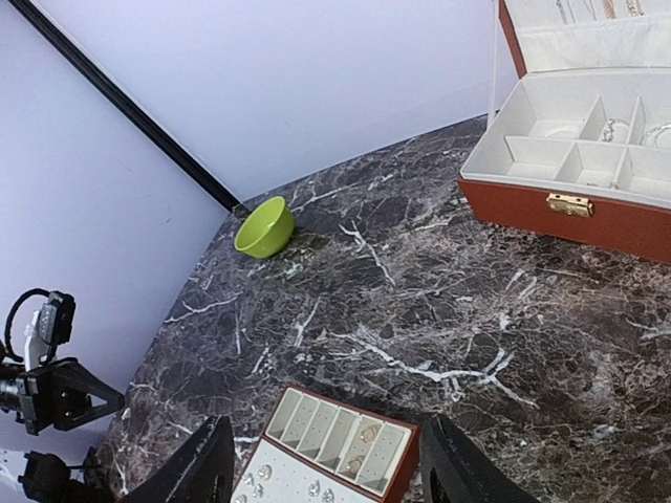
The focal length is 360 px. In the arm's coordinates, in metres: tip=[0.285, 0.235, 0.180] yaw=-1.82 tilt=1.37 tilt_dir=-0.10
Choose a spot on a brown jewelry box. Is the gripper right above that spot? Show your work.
Brown jewelry box: at (579, 83)
Spot straight below the gripper: (486, 494)
Offset right in the picture ~ 0.247 m
Offset up in the picture ~ 0.295 m
Picture right, in the arm's axes = (cos(yaw), sin(yaw)) = (cos(-1.82), sin(-1.82)) = (-0.247, -0.969)
Picture up, in the arm's axes = (-sin(yaw), cos(yaw)) = (0.969, -0.247)
Move = offset right * picture right + offset up * picture up = 0.247 * (-0.247, -0.969) + 0.295 * (0.969, -0.247) = (0.225, -0.312) m
Target = tip + move = (0.285, 0.235) + (0.225, -0.312) = (0.510, -0.077) m
Length of the move = sqrt(0.225**2 + (-0.312)**2) = 0.385 m
Lined up (within 0.02 m)? 0.385 >= 0.02, so no
